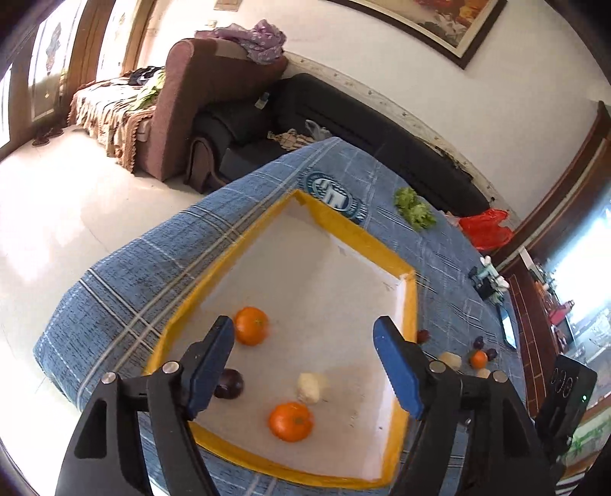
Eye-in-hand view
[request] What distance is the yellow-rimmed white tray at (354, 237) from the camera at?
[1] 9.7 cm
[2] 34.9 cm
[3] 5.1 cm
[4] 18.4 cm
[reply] 2
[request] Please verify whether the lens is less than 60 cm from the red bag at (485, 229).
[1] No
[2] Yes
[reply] 1
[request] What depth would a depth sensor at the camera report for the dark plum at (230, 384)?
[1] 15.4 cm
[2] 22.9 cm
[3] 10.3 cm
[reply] 1
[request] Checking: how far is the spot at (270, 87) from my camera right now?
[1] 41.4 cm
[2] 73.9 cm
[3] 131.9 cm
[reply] 3
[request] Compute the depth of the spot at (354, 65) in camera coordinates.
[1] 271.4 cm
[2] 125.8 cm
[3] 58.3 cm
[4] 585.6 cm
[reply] 2
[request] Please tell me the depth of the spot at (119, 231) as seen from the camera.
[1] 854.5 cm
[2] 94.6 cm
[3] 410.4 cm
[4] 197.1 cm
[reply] 2
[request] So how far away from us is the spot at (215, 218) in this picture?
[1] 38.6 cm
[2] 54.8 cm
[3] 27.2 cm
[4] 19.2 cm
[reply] 3
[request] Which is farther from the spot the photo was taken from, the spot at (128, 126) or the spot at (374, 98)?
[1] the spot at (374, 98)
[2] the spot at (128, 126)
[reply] 1
